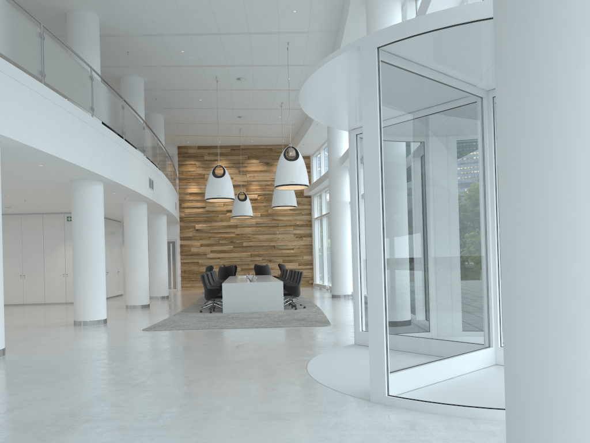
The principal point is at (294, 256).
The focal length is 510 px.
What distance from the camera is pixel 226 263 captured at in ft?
77.8

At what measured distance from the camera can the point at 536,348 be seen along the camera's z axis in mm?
2156

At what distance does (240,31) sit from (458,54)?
30.4ft

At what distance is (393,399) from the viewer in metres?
4.29

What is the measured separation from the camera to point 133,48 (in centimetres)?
1285

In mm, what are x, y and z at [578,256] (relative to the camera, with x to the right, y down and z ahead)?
(1132, -2, 2039)

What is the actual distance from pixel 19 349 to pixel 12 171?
12.5 feet

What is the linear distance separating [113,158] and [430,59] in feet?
28.6

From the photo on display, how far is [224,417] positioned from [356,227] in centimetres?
395

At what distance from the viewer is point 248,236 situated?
23789 mm

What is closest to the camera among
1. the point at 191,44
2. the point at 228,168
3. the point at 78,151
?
the point at 78,151

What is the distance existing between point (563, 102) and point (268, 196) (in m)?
22.1

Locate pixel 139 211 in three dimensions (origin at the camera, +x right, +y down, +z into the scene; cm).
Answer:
(-447, -131, 1472)

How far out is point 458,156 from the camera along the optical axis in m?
3.99

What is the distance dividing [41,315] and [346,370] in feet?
34.8

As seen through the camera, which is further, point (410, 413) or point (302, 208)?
point (302, 208)

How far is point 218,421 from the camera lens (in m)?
4.02

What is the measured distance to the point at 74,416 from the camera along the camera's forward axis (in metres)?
4.26

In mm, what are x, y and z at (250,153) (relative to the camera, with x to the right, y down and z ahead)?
(-2059, -4816, 23870)

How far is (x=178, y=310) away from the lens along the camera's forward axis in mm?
13882

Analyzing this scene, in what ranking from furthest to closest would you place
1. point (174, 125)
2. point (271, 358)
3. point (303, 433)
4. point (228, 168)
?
point (228, 168) > point (174, 125) > point (271, 358) > point (303, 433)

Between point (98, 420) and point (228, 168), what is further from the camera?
point (228, 168)

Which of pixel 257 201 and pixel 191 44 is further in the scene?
pixel 257 201
